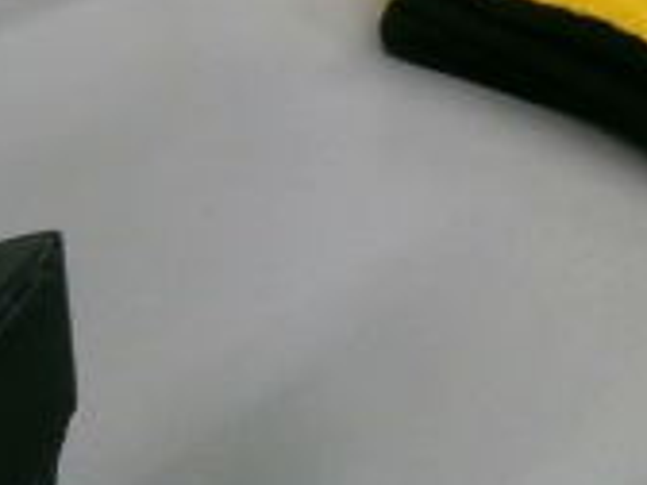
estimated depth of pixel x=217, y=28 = 203 millimeters.
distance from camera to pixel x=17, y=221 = 166 millimeters.
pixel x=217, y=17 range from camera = 205 millimeters.
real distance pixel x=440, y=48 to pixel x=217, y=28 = 55 millimeters.
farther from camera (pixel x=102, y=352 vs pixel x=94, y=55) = Pixel x=94, y=55.
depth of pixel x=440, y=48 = 203 millimeters.
